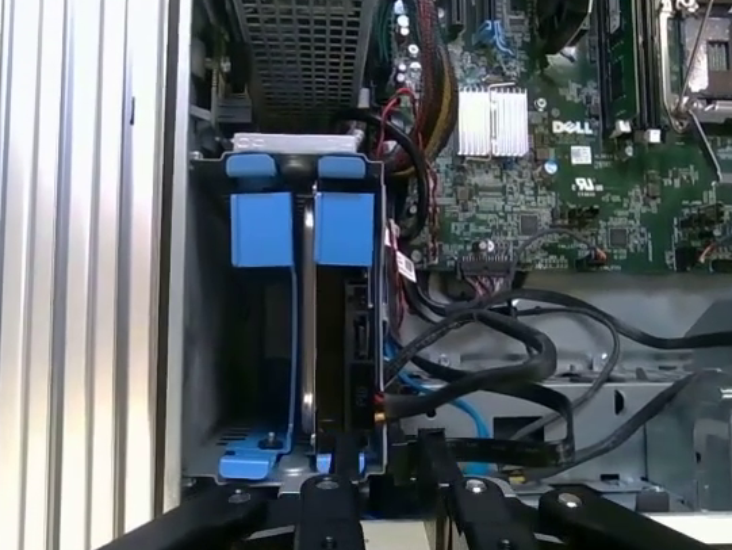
What is the distance between the camera and the disk (mm)? Roughly is fine. Number only. It may not be in the frame, in which case answer 'missing'.
Answer:
192
Can you see the motherboard? Answer yes or no.
Answer:
Yes
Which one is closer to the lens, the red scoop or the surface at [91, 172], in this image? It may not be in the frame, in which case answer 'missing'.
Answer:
missing
